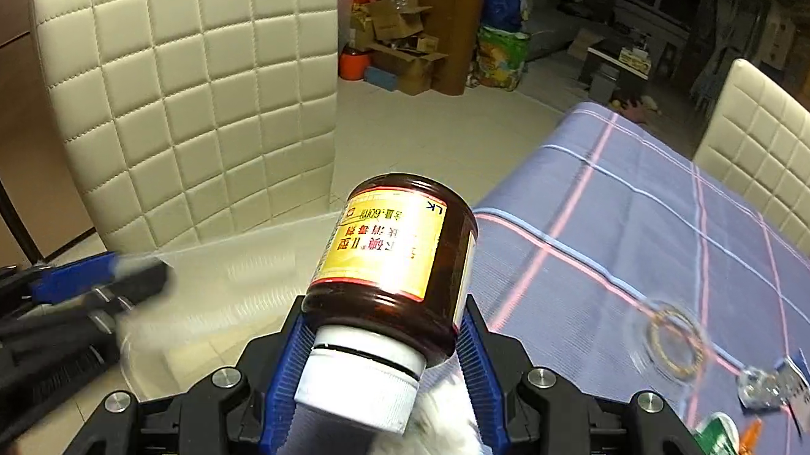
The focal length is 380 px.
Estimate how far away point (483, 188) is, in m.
1.620
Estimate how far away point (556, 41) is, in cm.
341.1
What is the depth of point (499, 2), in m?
2.262
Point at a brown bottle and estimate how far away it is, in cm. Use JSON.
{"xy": [386, 296], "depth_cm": 8.6}
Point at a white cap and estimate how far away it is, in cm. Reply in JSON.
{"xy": [362, 390], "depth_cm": 7.9}
